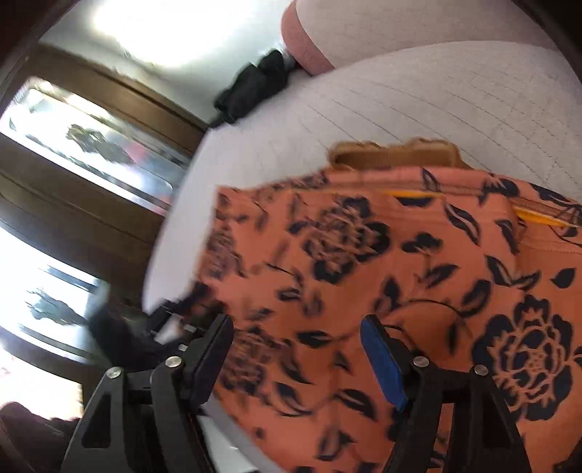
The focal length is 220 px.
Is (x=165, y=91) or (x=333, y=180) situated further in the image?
(x=165, y=91)

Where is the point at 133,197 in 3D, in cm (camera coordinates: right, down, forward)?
(-78.3, -28.1, 84.9)

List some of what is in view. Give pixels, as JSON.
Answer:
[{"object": "garment", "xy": [400, 273]}]

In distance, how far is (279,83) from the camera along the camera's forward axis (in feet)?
1.348

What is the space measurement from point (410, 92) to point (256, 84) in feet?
1.299

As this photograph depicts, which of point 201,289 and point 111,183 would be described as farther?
point 111,183

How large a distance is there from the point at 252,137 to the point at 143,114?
0.912 metres

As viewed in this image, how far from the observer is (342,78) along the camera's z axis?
10.10 inches

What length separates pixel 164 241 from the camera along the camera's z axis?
1.837ft

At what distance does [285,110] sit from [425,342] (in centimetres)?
39.1

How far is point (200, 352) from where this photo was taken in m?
0.077

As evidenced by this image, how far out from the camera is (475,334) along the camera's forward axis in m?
0.075

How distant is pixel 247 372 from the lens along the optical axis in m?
0.162

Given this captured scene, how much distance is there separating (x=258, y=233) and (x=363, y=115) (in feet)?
0.535

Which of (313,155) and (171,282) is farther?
(171,282)

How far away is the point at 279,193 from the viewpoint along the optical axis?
19.0 cm

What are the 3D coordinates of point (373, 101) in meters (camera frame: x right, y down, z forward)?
(0.085, -0.167, 0.190)

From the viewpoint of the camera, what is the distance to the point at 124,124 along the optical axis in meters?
0.709
